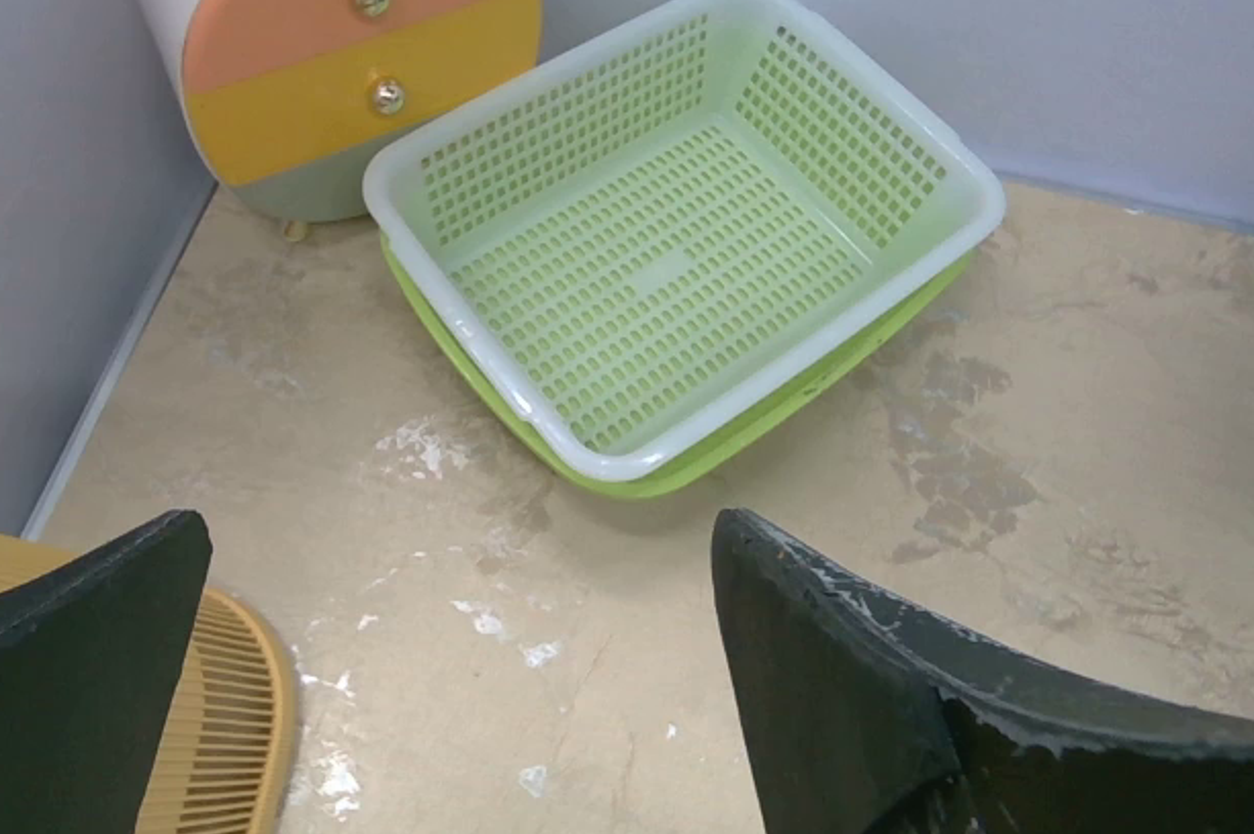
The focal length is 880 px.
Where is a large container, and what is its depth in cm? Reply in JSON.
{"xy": [340, 5], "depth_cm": 47.4}
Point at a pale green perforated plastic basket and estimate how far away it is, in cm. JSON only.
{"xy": [659, 219], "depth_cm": 66.8}
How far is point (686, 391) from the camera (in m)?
0.601
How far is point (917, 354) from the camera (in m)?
0.627
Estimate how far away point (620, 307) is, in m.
0.631
